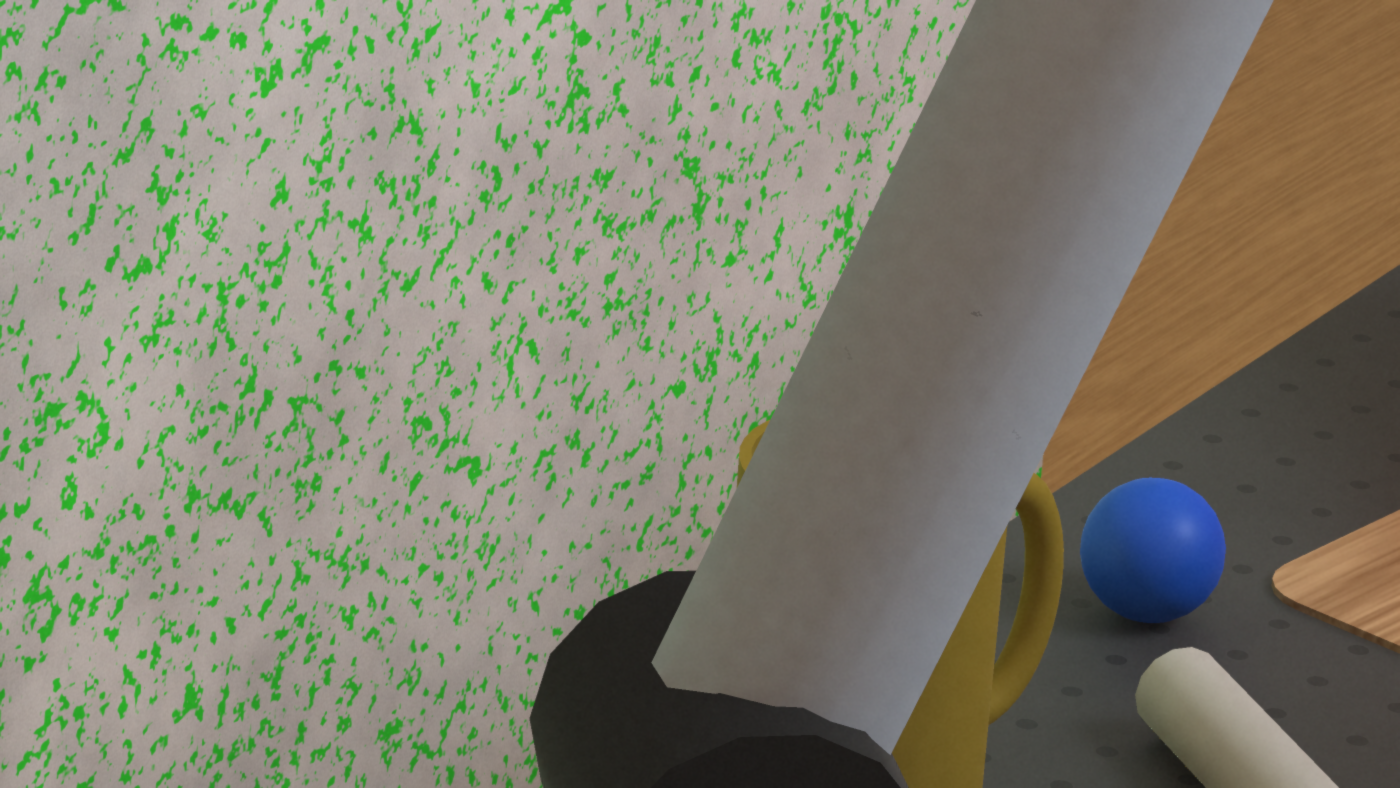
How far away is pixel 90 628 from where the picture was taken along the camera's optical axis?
1.595 m

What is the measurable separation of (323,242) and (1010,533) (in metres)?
0.213

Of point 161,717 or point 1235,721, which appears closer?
point 1235,721

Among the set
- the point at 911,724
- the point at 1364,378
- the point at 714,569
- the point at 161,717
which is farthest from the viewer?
the point at 1364,378

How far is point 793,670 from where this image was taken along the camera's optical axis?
1.119 m

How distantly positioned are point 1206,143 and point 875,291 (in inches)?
118.43

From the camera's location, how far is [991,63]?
1089 millimetres

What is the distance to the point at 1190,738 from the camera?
1.486m

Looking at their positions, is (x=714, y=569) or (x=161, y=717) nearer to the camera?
(x=714, y=569)

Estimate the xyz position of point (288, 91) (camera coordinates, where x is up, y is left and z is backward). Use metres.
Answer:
(0.084, 0.115, -1.606)

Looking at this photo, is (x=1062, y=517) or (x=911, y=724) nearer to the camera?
(x=911, y=724)

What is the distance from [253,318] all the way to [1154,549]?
0.264m

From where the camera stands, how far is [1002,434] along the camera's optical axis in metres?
1.107

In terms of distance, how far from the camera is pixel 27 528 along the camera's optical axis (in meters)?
1.556

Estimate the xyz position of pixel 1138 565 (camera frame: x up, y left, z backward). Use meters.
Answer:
(-0.047, -0.119, -1.561)

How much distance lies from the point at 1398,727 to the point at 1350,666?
1.42 inches

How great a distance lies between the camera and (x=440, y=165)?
1.685 m

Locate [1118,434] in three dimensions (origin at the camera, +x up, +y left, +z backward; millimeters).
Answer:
(-25, -263, -3621)

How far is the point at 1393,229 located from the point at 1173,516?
95.70 inches

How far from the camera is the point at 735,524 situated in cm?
112.8

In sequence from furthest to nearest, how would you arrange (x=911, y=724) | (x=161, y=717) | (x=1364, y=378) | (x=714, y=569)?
(x=1364, y=378), (x=161, y=717), (x=911, y=724), (x=714, y=569)

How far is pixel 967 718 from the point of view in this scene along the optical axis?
1418 millimetres

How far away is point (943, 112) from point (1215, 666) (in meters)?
0.438
